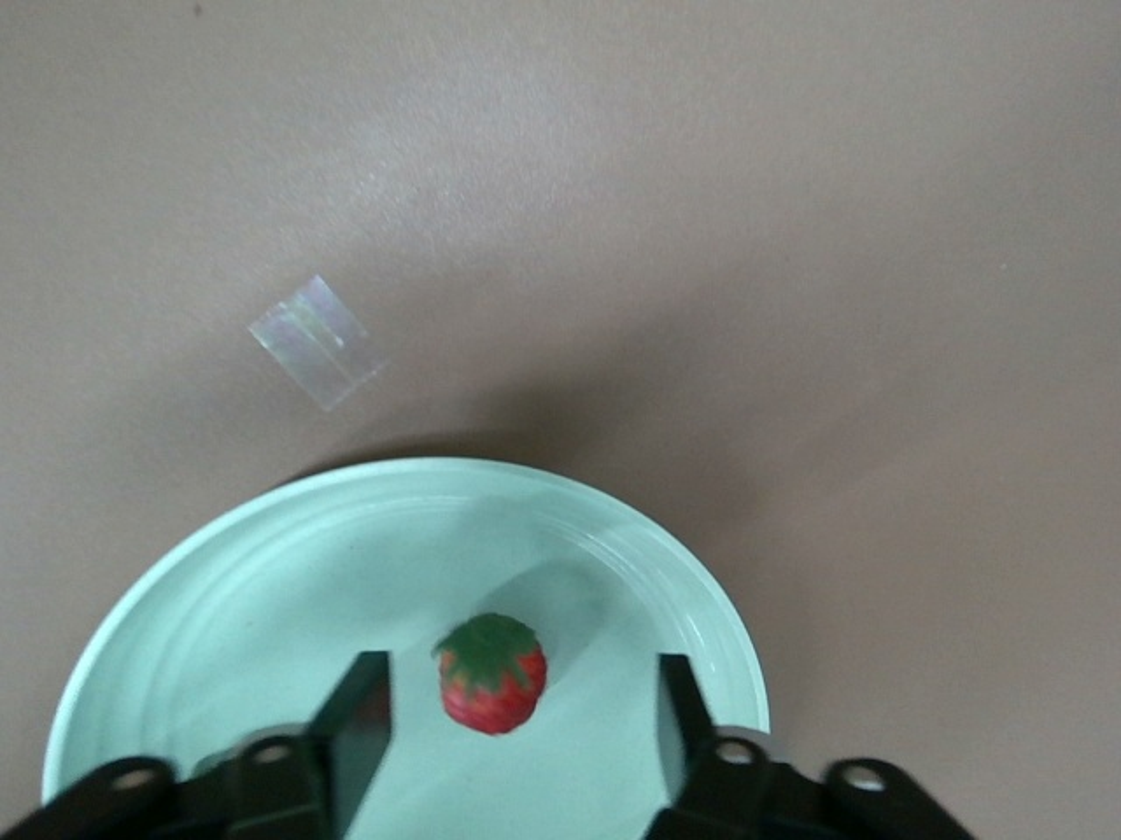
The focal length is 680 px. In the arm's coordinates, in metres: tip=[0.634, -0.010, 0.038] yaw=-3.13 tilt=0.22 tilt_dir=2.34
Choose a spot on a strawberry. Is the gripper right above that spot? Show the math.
Strawberry: at (493, 660)
Spot straight below the gripper: (513, 616)
Offset right in the image: about -0.007 m
Offset up in the image: about -0.007 m
Image right, in the arm's axes = (cos(yaw), sin(yaw)) = (cos(-3.13), sin(-3.13)) = (-1.000, -0.012)
Image up, in the arm's axes = (-sin(yaw), cos(yaw)) = (0.012, -1.000)
Move = offset right * image right + offset up * image up = -0.007 * (-1.000, -0.012) + (-0.007) * (0.012, -1.000) = (0.007, 0.007) m
New position = tip + move = (0.634, -0.010) + (0.007, 0.007) = (0.641, -0.003) m
Length of the move = sqrt(0.007^2 + 0.007^2) = 0.010 m
Lined up (within 0.02 m)? 0.010 < 0.02, so yes
